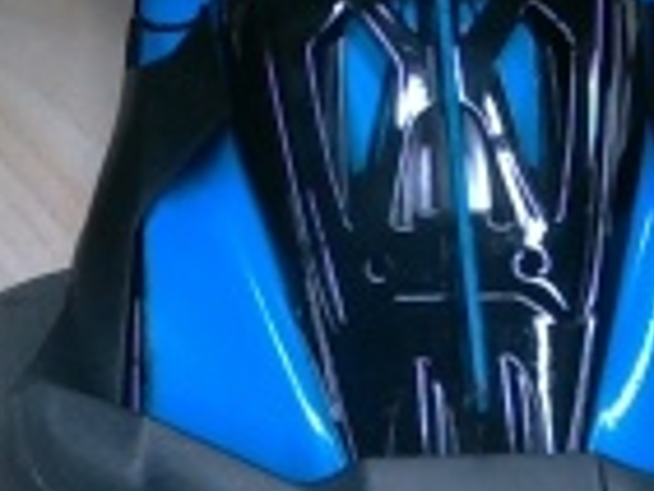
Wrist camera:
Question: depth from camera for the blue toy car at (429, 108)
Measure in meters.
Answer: approximately 0.080 meters

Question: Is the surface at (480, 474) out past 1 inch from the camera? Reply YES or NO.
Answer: YES

